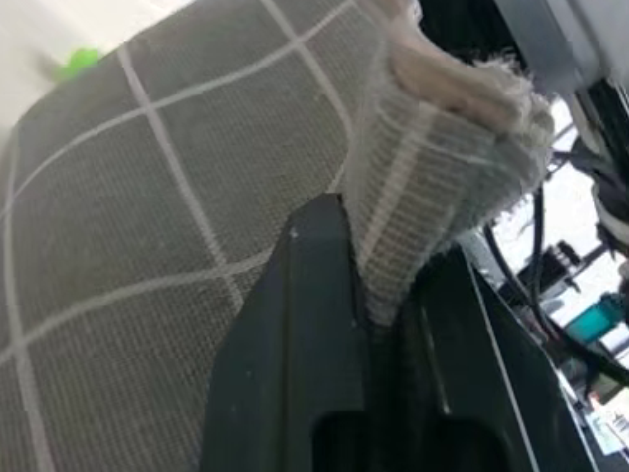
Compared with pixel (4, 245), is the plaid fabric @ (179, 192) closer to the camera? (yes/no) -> yes
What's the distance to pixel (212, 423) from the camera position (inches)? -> 2.4 in
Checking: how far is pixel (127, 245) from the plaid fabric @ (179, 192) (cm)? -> 1.4 cm
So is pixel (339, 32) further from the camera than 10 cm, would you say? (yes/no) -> yes
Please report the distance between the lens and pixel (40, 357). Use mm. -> 108 mm
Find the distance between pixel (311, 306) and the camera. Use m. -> 0.064 m
